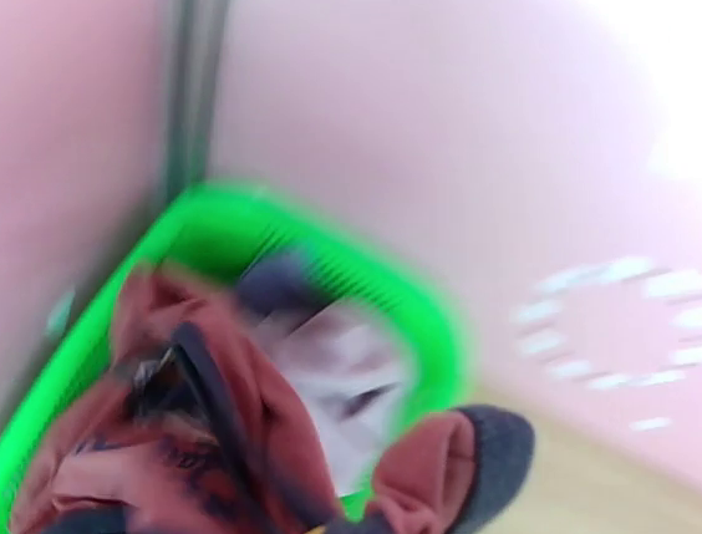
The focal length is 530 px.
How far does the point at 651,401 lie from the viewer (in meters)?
0.432

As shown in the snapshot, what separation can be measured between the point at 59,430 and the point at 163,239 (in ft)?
0.540

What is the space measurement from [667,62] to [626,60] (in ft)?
0.078

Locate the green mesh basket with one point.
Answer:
(225, 202)

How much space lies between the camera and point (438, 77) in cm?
29.0

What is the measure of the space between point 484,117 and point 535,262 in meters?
0.125

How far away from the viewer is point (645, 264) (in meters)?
0.326

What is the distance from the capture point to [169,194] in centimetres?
41.2

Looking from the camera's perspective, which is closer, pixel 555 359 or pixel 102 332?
pixel 102 332

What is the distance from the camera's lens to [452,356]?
15.94 inches

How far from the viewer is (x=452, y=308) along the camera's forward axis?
0.447 meters

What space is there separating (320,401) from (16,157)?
254mm

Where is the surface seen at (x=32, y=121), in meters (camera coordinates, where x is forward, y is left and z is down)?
(0.216, 0.158, -0.075)

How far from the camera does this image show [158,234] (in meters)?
0.383

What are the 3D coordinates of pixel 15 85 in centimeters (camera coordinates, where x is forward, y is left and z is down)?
(18.8, 15.3, -8.5)

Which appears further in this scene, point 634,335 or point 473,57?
point 634,335

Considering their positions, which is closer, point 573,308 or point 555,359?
point 573,308

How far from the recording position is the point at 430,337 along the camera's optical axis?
41.6 cm
